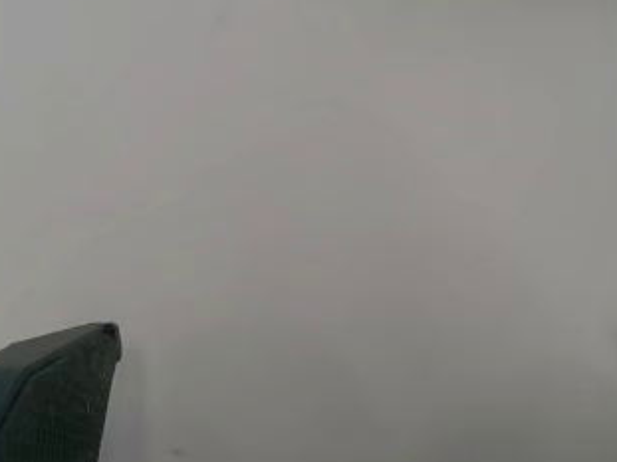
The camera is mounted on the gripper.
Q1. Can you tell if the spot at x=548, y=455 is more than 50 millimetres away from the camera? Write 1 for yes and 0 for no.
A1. 1

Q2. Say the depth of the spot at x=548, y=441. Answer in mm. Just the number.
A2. 99

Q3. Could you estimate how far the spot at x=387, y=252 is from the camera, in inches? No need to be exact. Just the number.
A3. 5

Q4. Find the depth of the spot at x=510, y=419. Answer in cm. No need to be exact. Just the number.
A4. 10

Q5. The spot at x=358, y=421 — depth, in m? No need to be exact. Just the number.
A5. 0.10

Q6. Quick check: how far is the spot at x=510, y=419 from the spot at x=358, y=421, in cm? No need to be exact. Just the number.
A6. 2

